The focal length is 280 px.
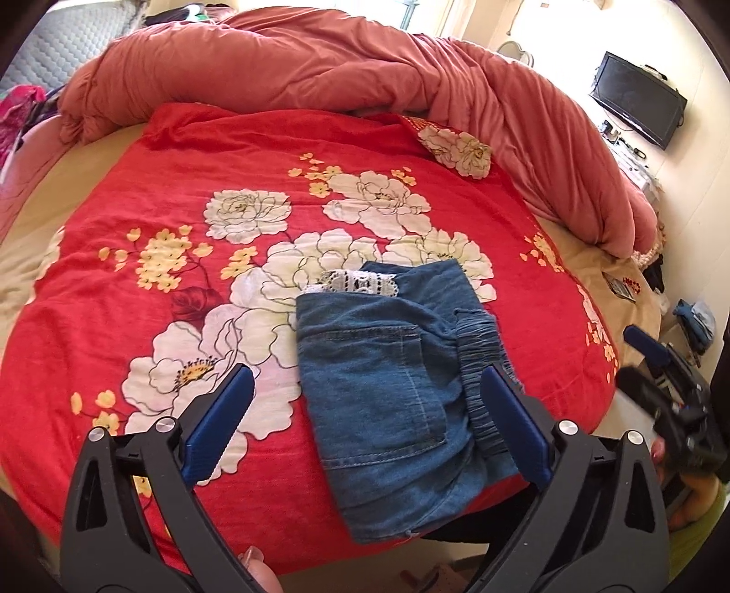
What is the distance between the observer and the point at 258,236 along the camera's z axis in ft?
0.966

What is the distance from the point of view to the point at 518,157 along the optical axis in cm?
53.1

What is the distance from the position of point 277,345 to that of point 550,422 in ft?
0.647

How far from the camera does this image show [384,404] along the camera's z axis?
167 mm

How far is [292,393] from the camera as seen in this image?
19.3cm

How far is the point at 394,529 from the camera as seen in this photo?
0.121m

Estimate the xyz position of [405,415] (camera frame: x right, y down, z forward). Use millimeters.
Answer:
(26, 76, 161)

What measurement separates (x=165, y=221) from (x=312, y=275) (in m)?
0.195

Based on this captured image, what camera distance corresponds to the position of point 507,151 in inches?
20.98

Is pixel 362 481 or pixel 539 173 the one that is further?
pixel 539 173

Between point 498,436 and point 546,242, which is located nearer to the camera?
point 498,436

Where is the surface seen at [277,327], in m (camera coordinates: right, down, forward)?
(-0.073, 0.030, 0.228)

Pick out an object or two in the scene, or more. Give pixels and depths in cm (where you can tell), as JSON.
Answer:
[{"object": "red flowered blanket", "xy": [255, 150], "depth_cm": 41.4}, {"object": "bed", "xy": [82, 292]}, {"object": "pants", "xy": [387, 392], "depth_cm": 17.2}]

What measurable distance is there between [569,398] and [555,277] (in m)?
0.215

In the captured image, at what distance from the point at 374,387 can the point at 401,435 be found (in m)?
0.036

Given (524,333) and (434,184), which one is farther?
(434,184)

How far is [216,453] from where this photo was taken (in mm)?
71

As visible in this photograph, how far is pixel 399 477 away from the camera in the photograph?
13.9cm
